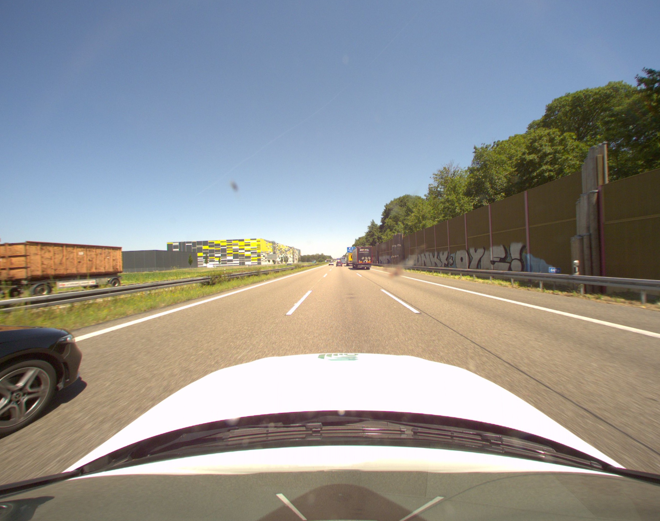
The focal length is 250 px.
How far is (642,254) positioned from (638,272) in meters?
0.71

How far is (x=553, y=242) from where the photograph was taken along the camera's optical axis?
14.6 m

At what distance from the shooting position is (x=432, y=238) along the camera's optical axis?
33634mm

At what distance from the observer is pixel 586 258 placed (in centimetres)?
1074

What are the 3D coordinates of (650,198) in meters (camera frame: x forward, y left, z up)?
(8.74, -11.60, 2.20)

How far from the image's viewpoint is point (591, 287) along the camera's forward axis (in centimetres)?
1067

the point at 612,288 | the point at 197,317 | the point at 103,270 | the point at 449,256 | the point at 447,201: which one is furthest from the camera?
the point at 447,201

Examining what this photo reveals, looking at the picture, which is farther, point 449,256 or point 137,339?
point 449,256

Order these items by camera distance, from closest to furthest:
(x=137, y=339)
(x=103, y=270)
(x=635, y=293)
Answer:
1. (x=137, y=339)
2. (x=635, y=293)
3. (x=103, y=270)

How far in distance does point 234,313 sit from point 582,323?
29.3ft

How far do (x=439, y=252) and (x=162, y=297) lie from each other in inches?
1175

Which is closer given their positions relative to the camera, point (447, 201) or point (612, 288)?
point (612, 288)

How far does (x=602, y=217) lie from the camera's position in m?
10.4

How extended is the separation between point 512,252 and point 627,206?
29.2 feet

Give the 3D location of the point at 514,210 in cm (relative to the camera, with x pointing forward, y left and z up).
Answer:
(1776, -1339, 361)

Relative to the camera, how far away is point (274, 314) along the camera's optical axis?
24.2 ft

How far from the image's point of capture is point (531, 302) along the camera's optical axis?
26.8 ft

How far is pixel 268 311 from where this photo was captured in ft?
25.8

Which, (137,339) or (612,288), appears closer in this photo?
(137,339)

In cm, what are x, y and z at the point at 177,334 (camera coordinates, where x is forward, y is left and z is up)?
(550, 332, -160)

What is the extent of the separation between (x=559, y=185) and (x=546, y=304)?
10.6m

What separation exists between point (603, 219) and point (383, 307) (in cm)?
1065

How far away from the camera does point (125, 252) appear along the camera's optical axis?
2414 cm
